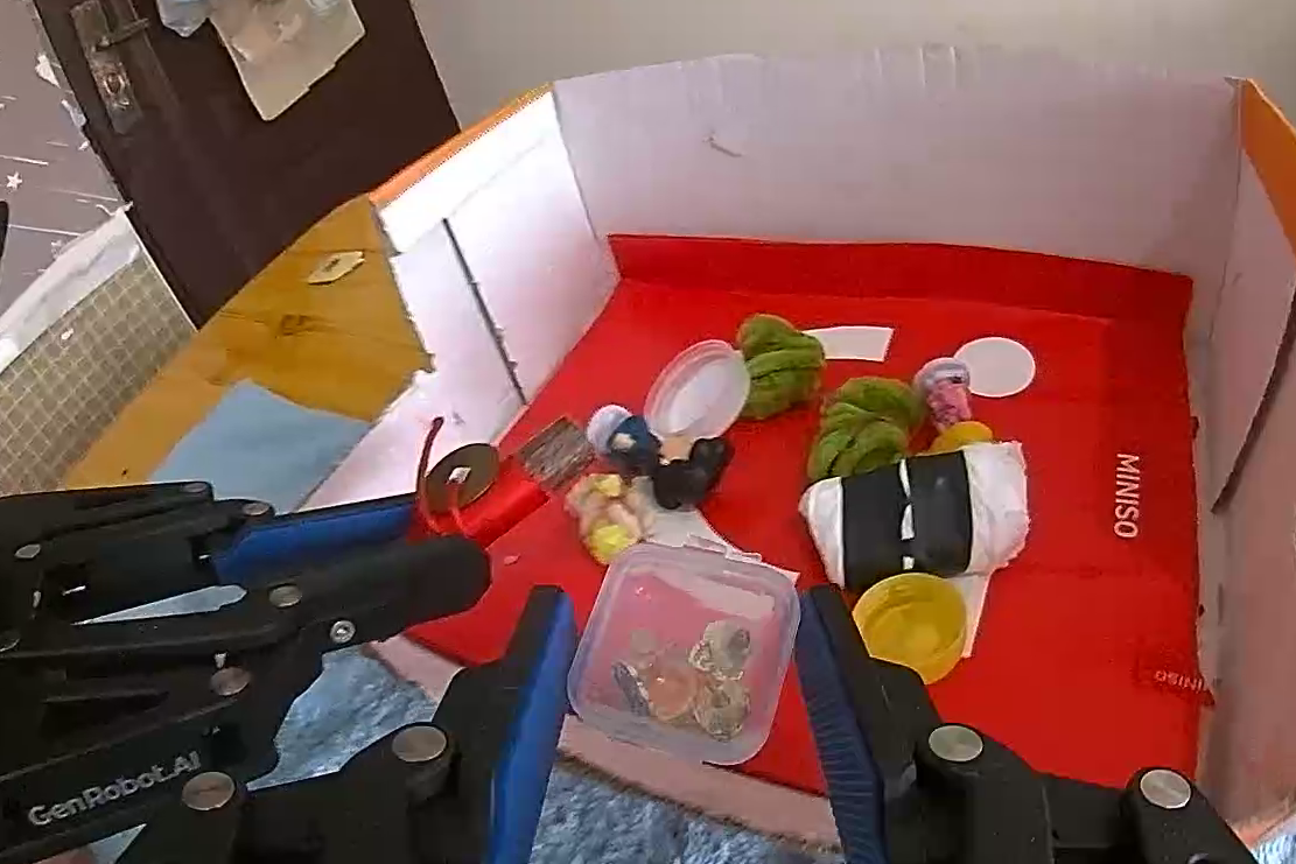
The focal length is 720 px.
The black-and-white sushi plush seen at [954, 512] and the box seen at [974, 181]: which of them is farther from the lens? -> the box
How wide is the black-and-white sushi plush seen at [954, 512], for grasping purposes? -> 1.3 in
